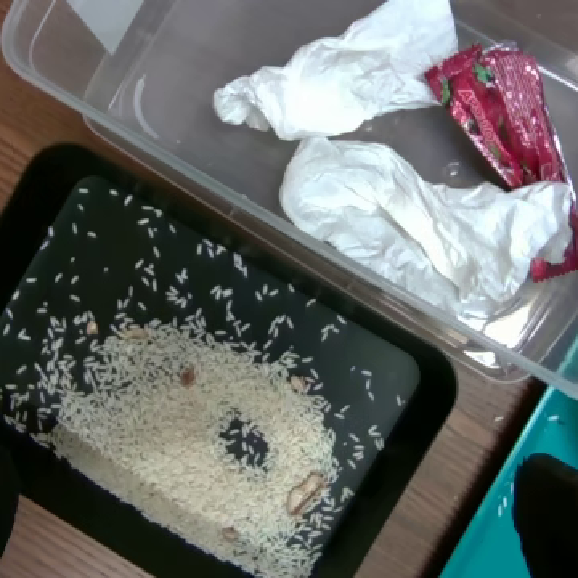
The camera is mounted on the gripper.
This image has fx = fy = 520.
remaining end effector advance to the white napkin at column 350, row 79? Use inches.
About 9.5 inches
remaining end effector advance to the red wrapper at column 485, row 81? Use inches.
About 9.1 inches
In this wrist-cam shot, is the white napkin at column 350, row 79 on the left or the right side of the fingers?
Right
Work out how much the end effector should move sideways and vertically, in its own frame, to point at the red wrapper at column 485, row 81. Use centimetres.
11.7 centimetres to the right, then 5.0 centimetres up
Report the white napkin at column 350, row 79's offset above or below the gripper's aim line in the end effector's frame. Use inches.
2.0 inches up
